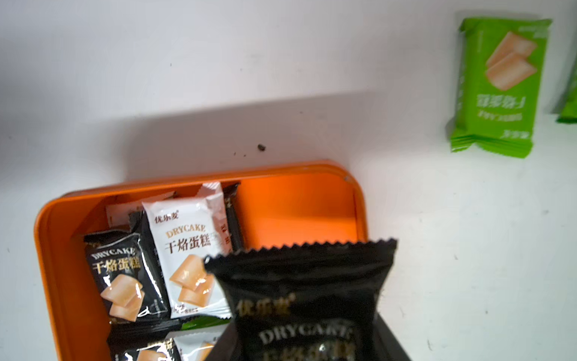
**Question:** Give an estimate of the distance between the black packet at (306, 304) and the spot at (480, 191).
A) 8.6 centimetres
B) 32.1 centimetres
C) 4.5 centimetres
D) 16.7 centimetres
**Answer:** D

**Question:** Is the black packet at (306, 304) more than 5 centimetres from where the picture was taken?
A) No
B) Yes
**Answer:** B

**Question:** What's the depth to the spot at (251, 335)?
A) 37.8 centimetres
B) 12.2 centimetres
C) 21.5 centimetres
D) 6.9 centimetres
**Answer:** D

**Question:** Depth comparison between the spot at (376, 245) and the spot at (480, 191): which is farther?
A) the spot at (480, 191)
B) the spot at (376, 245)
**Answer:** A

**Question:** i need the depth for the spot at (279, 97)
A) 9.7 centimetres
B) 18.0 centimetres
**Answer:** B

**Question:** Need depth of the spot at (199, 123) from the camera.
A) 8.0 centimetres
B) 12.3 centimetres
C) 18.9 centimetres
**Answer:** C

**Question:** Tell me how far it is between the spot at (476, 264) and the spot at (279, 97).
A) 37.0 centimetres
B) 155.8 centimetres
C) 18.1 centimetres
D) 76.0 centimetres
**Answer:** C

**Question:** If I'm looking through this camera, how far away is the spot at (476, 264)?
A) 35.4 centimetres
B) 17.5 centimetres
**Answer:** B

